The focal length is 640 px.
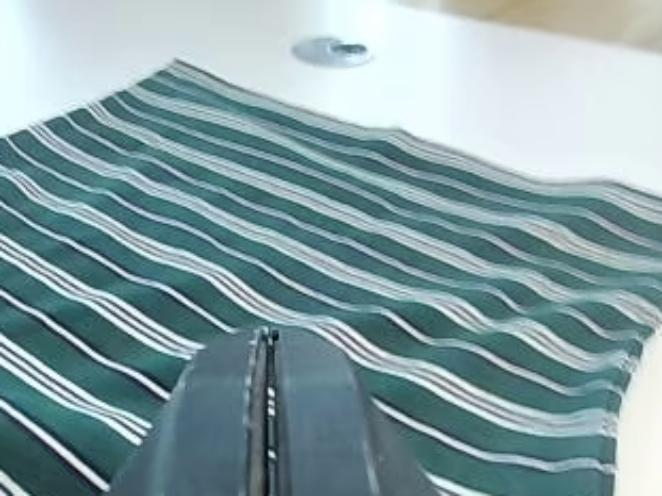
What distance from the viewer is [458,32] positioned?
0.531 m

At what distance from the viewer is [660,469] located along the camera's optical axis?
194mm

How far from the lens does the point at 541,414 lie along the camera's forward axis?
0.203 metres

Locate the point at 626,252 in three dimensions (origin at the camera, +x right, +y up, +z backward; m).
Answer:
(0.121, -0.003, -0.286)

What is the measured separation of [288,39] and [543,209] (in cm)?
27.0

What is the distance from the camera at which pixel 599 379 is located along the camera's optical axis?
218mm

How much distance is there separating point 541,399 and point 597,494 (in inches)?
1.43

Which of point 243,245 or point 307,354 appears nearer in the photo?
point 307,354

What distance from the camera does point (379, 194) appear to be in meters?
0.317

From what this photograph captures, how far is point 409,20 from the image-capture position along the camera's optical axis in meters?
0.553

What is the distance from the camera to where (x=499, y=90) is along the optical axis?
439 millimetres

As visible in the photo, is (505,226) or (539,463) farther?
(505,226)

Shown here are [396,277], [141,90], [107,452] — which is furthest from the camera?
[141,90]

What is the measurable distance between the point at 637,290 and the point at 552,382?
71 mm

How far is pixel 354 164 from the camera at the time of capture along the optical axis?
13.42 inches

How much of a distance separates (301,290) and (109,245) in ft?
0.275

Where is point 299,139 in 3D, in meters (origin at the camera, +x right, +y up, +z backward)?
(-0.018, 0.058, -0.361)

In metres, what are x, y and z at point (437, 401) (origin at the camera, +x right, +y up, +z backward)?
(0.033, -0.048, -0.203)

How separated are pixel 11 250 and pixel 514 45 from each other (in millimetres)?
394

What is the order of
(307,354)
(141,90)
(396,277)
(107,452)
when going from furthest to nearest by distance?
(141,90) → (396,277) → (107,452) → (307,354)

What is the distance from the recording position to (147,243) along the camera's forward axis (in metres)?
0.267

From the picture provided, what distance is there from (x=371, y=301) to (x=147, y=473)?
0.186 metres

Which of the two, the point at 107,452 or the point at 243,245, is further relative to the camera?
the point at 243,245
